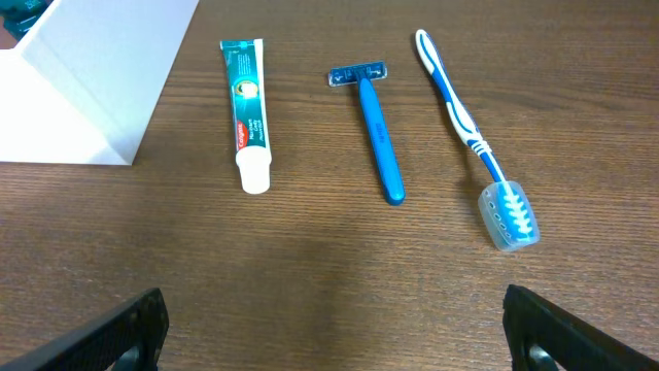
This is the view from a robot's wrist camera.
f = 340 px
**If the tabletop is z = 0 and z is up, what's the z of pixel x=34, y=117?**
About 2.0 in

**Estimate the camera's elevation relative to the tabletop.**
About 7.3 in

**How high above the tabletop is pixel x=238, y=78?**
About 0.7 in

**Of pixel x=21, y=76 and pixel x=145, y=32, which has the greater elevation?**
Pixel x=21, y=76

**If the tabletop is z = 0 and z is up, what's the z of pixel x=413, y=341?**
About 0.0 in

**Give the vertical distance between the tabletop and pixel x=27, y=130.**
About 1.6 in

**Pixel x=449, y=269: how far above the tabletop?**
About 0.0 in

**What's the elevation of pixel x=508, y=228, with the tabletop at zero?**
About 0.8 in

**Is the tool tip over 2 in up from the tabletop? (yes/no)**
Yes

